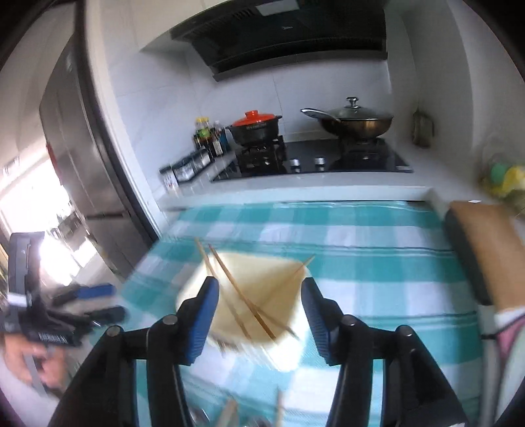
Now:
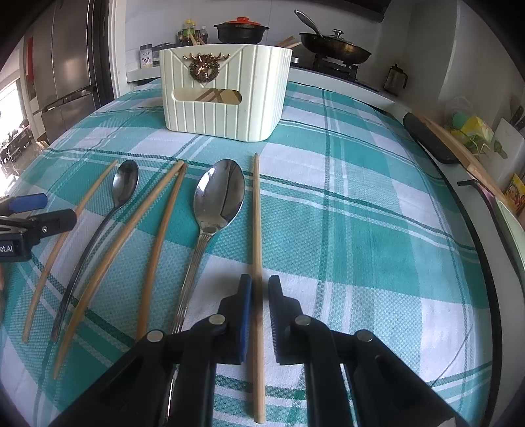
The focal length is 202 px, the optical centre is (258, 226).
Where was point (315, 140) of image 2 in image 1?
hidden
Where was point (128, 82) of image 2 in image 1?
[160, 209]
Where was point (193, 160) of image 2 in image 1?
[244, 396]
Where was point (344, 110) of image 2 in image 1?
[381, 245]
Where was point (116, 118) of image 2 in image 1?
[162, 302]
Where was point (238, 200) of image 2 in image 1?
out of view
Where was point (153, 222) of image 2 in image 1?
out of view
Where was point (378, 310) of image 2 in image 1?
out of view
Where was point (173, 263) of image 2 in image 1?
out of view
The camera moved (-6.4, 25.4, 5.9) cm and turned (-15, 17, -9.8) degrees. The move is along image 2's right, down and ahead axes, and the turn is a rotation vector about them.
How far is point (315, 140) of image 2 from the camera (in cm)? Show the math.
Match in image 1: hidden, so can't triangulate
Estimated depth ≈ 26.5 cm
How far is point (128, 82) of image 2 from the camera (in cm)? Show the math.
Match in image 1: (160, 209)
Lens distortion: too large to triangulate
Estimated depth ≈ 55.1 cm
